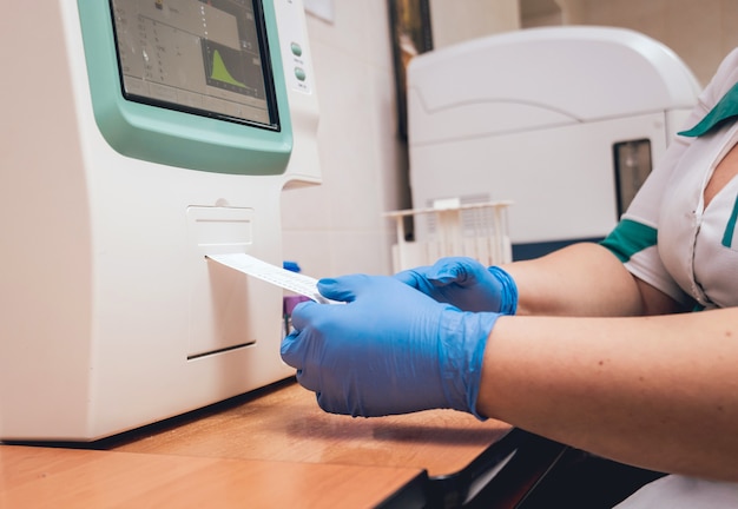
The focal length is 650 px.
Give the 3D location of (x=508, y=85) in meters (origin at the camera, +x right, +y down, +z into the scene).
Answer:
(0.32, -0.39, 1.48)

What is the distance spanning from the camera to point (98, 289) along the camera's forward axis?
570 mm

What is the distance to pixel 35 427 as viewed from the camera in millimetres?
618

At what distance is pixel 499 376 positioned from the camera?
50cm

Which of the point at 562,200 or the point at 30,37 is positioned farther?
the point at 562,200

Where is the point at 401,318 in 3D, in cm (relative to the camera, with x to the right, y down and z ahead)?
(3, 5, 55)

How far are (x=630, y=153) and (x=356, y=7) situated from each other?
2.46 ft

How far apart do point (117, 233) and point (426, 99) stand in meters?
1.14

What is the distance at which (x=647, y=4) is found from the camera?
389 cm

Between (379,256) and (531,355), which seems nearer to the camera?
(531,355)

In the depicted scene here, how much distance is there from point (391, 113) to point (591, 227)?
641mm

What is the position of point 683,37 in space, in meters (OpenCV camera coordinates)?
(1.87, -1.29, 3.83)

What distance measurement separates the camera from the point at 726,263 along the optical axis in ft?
2.25

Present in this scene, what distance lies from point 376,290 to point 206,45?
342 mm

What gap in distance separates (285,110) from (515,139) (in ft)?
2.65

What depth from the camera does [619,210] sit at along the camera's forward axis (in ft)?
4.58

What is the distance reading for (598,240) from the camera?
1.41m

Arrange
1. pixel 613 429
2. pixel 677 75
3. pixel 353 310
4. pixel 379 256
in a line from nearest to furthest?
pixel 613 429, pixel 353 310, pixel 677 75, pixel 379 256

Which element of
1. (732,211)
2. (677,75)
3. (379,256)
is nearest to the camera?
(732,211)

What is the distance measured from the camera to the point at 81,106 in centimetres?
57

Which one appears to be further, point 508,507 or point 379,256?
point 379,256

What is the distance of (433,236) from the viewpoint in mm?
1385

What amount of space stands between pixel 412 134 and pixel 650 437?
1.25 meters
